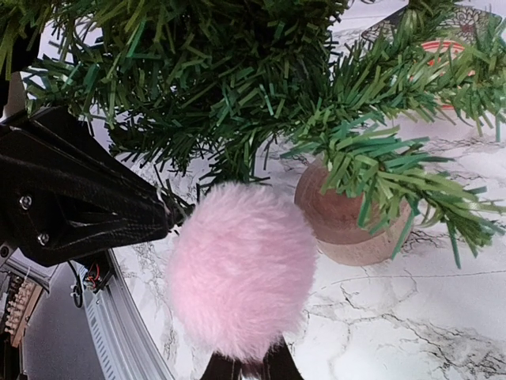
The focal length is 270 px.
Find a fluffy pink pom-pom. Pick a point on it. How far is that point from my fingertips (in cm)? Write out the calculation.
Where the fingertips would meet: at (249, 326), depth: about 9.4 cm
Fluffy pink pom-pom: at (241, 267), depth: about 6.8 cm
Forward = object depth - fingertip depth = 6.8 - 9.4 = -2.6 cm
Right of the fingertips: about -0.2 cm
Down from the fingertips: about -3.2 cm
Distance = sqrt(forward^2 + right^2 + down^2) = sqrt((-2.6)^2 + (-0.2)^2 + (-3.2)^2) = 4.1 cm
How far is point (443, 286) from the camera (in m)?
0.17
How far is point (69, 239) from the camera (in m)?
0.10
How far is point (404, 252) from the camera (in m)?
0.21
